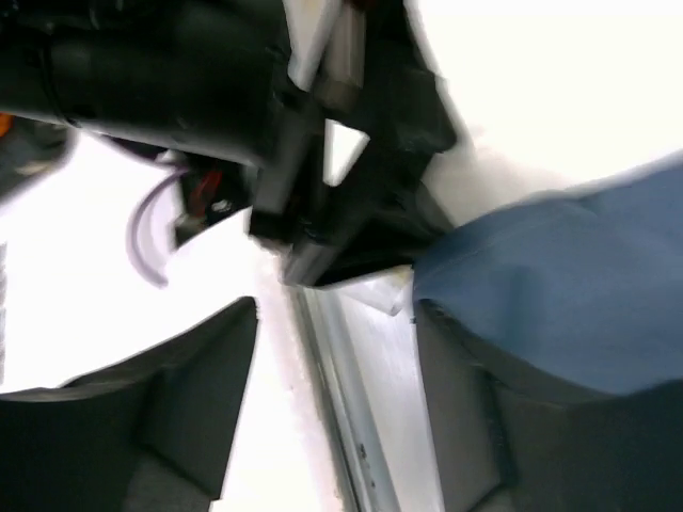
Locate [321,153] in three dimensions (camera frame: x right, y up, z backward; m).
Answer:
(-0.010, 0.036, -0.145)

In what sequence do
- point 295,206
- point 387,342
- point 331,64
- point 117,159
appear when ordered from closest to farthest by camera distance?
1. point 331,64
2. point 295,206
3. point 387,342
4. point 117,159

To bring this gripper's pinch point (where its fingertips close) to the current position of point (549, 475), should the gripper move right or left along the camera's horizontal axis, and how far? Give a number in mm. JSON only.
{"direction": "right", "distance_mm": 33}

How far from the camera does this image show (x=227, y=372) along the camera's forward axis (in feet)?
0.384

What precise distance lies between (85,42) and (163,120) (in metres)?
0.027

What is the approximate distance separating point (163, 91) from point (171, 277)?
386 millimetres

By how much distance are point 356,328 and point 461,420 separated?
284 millimetres

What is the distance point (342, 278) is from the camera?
7.47 inches

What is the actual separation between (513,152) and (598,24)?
119mm

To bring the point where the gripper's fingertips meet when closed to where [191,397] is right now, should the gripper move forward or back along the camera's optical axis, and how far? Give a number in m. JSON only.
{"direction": "back", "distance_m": 0.057}

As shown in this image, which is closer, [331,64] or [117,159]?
[331,64]

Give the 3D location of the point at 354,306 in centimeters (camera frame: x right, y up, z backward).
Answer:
(0.4, -4.5, -37.7)

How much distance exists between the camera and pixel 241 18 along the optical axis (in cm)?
11.9

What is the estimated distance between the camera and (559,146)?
1.070 feet

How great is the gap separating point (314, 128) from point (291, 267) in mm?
68

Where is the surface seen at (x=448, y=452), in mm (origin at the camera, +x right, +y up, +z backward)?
(24, -48, -102)

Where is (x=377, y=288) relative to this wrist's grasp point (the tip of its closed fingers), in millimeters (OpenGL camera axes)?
(29, -9, -216)

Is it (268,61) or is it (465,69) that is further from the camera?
(465,69)

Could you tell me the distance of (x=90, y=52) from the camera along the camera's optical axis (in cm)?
11.5

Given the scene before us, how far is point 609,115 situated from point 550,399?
32.5 centimetres

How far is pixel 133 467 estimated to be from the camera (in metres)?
0.069

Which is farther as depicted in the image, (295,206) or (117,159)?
(117,159)

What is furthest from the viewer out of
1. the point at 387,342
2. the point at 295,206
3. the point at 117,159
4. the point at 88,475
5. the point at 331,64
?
the point at 117,159

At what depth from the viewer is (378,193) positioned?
0.455 ft

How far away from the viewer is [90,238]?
1.875ft

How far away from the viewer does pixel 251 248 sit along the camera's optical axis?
0.423 meters

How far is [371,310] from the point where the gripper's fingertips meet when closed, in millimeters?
223
